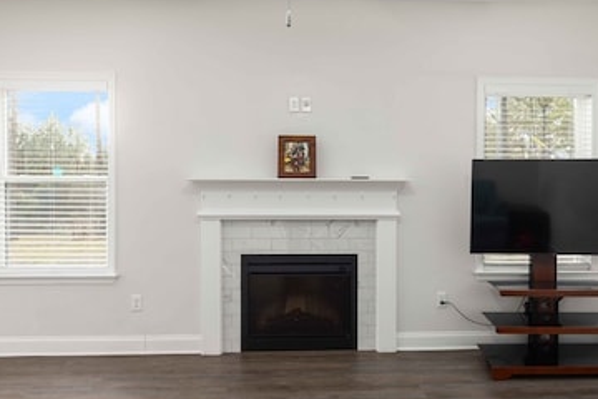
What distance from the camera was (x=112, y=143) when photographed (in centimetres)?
389

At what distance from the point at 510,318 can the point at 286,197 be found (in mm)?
1909

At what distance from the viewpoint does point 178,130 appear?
12.8 feet

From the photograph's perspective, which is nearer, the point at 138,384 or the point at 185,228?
the point at 138,384

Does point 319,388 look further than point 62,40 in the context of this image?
No

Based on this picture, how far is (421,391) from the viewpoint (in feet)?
10.0

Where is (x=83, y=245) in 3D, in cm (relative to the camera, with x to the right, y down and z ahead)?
(-167, 36, 395)

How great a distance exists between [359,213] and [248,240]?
90 centimetres

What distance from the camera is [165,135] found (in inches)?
153

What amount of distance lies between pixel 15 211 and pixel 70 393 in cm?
156

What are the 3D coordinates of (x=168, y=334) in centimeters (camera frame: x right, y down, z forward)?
(-101, 106, 392)

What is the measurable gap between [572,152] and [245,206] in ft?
8.85

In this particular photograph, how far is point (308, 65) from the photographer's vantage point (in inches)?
153

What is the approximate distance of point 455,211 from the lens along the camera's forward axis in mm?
3877

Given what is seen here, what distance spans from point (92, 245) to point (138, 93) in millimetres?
1238

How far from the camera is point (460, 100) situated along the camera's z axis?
3.86m

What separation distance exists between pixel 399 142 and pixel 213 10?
1.79 meters

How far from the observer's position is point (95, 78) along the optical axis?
388 cm

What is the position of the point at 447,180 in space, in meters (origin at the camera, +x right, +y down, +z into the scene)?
(1.20, -0.15, 3.88)

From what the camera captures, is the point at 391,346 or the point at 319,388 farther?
the point at 391,346

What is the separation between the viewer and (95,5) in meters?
3.88
